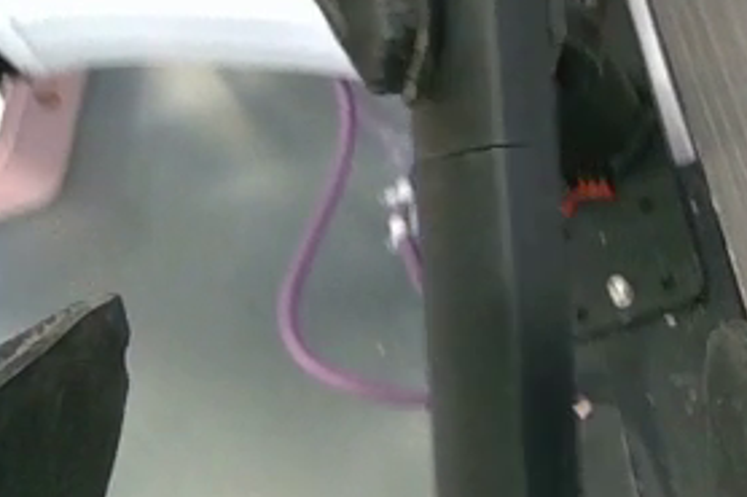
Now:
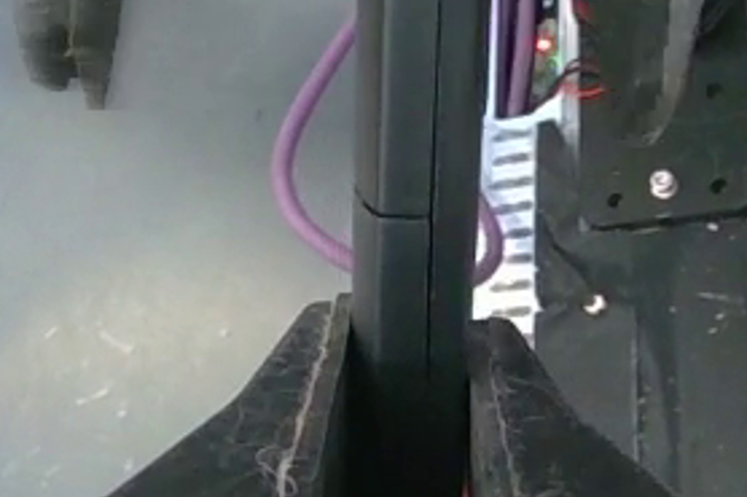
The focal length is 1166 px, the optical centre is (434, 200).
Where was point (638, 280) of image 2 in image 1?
[615, 379]
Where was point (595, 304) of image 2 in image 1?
[583, 409]
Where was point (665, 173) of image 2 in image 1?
[620, 280]
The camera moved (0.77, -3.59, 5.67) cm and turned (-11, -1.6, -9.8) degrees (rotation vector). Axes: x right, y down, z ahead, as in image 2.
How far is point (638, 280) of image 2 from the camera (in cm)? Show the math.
In image 1: (615, 379)
Lens distortion: small
With the camera's turn undone = (615, 379) rotated by (11, 1.6, 9.8) degrees = (632, 186)
Parallax in y = 186 - 280 = -94 px
Pixels from centre = 186 - 200 = -14 px
Depth = (focal length * move down - pixels from centre * move ahead) / parallax = (1166 * (-3.59) - (-14) * 5.67) / (-94) = (-4185.94 - (-79.38)) / (-94) = -4106.56 / (-94) = 43.7 cm
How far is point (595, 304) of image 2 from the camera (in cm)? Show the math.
In image 1: (583, 409)
Lens distortion: small
With the camera's turn undone = (583, 409) rotated by (11, 1.6, 9.8) degrees = (595, 209)
Parallax in y = 209 - 304 = -95 px
Pixels from centre = 209 - 200 = 9 px
Depth = (focal length * move down - pixels from centre * move ahead) / parallax = (1166 * (-3.59) - 9 * 5.67) / (-95) = (-4185.94 - 51.03) / (-95) = -4236.97 / (-95) = 44.6 cm
